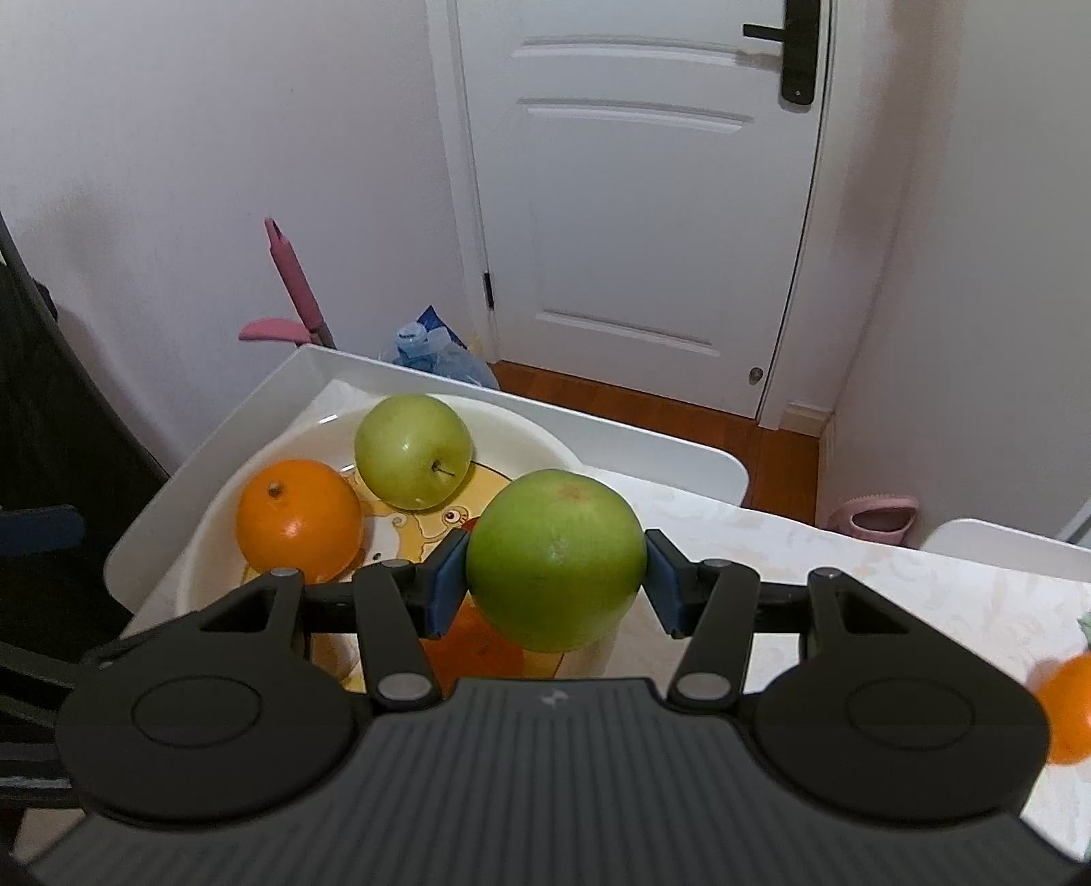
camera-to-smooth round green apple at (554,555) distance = 4 inches
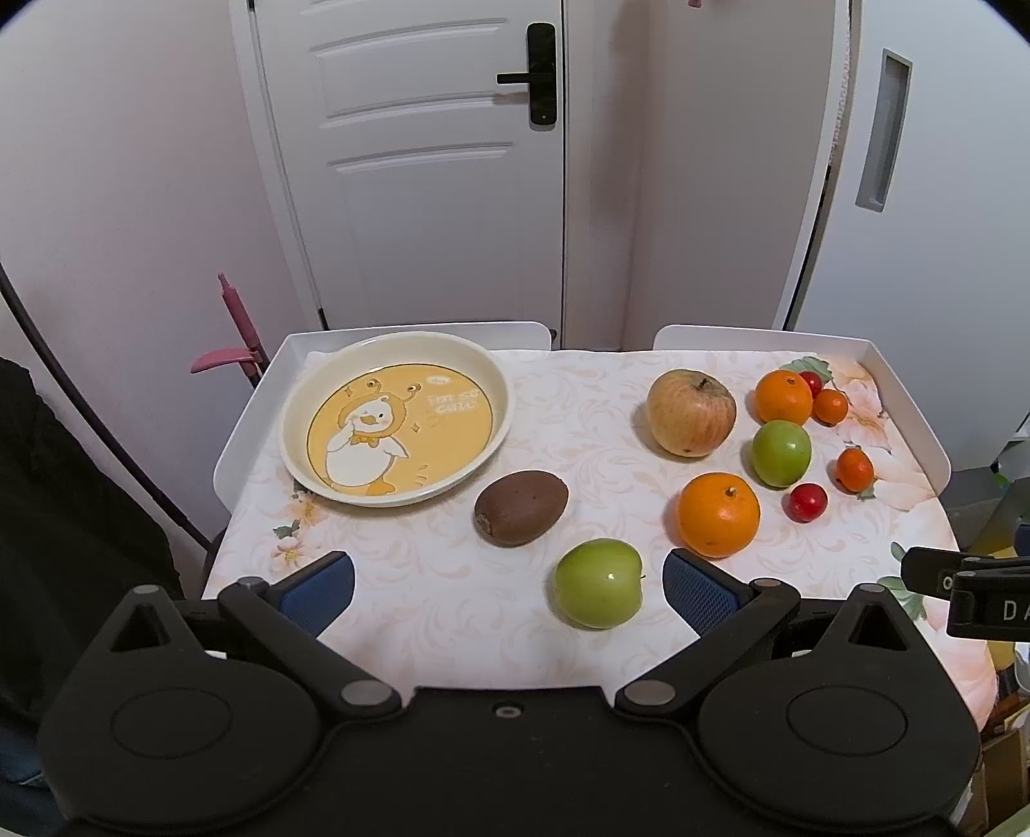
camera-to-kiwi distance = 13 inches
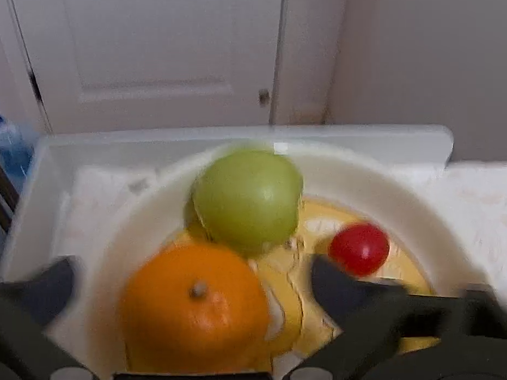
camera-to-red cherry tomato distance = 8 inches
